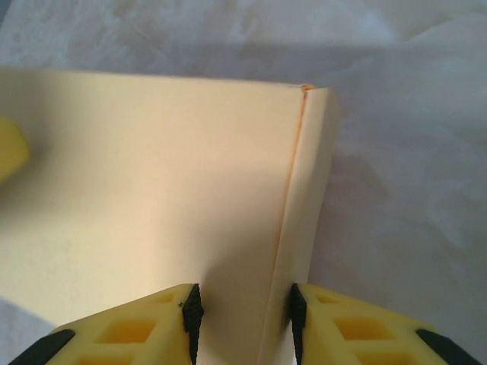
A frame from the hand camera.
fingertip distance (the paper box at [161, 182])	5.0 centimetres
